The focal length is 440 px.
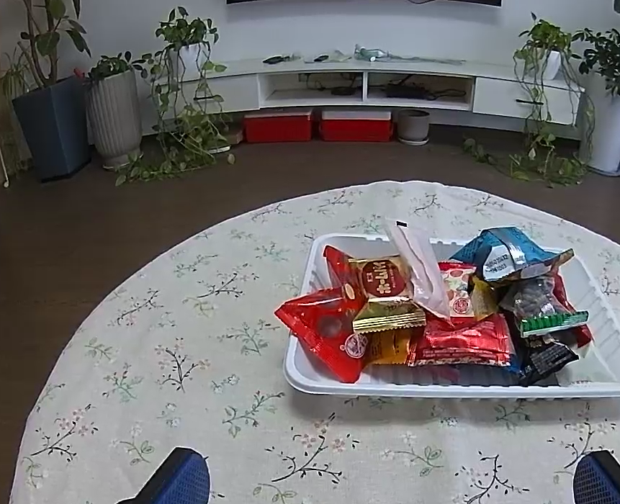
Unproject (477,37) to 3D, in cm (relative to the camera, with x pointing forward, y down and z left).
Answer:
(199.1, -113.6, -78.8)

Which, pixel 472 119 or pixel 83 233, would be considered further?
pixel 472 119

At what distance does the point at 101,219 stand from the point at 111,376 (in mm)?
1579

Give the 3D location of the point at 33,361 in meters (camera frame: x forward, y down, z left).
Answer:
(1.105, 0.274, 0.831)

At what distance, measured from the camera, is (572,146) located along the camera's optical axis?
1.960 m

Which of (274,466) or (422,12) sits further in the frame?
(422,12)

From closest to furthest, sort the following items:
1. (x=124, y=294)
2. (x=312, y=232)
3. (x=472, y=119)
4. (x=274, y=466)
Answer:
1. (x=274, y=466)
2. (x=124, y=294)
3. (x=312, y=232)
4. (x=472, y=119)

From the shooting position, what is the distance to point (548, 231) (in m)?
0.506

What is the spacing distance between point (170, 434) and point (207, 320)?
12.5 centimetres

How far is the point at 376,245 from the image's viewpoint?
1.450 feet

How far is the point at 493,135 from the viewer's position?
2.154 meters

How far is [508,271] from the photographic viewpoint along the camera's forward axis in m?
0.323

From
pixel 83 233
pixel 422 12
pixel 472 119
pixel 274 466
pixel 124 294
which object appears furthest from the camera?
pixel 472 119

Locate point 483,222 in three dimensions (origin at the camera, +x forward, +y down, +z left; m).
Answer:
(0.525, -0.042, -0.213)

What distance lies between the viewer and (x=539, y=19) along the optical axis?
6.024ft

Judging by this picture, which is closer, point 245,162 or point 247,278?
point 247,278

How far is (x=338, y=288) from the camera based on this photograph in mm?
344

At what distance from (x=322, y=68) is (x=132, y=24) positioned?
1.087 metres

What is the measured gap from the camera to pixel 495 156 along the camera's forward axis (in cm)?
196.6

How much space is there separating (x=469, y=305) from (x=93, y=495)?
322 mm

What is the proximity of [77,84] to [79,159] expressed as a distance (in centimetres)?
42.9

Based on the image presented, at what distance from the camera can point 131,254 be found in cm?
148.6

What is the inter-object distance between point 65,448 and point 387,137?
6.831ft
